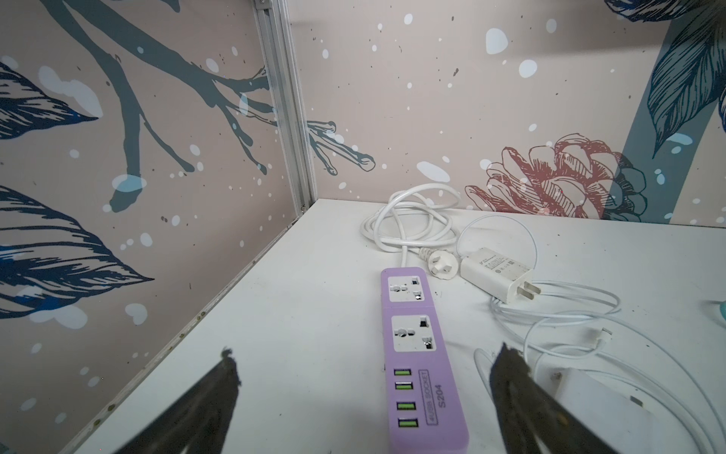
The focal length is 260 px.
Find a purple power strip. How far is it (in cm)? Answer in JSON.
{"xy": [408, 310], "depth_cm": 23.6}
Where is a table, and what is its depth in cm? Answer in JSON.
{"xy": [314, 314], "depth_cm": 28.1}
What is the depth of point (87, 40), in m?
0.230
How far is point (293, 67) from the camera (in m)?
0.464
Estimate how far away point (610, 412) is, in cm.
15.9
